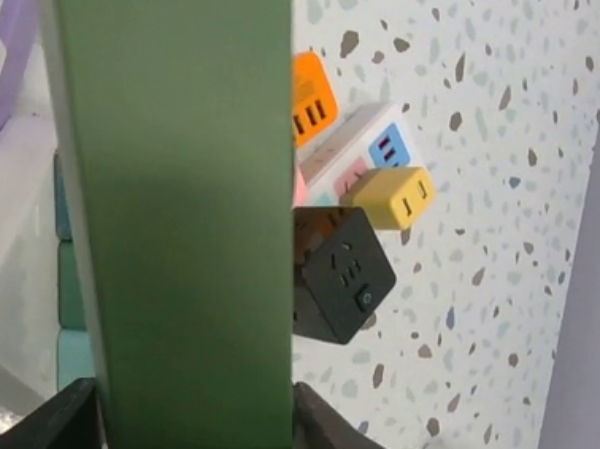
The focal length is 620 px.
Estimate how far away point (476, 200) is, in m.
0.56
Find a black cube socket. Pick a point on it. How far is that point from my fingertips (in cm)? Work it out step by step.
Where the fingertips would meet: at (191, 394), depth ≈ 14.8 cm
Black cube socket: at (345, 278), depth ≈ 34.4 cm
Forward = object depth − fingertip depth = 34.4 − 14.8 = 19.6 cm
Right of the fingertips ≈ 7.4 cm
Down from the fingertips ≈ -3.2 cm
Distance = √(forward² + right² + down²) = √(19.6² + 7.4² + (-3.2)²) = 21.2 cm
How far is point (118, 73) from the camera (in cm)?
8.5
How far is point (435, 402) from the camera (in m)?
0.56
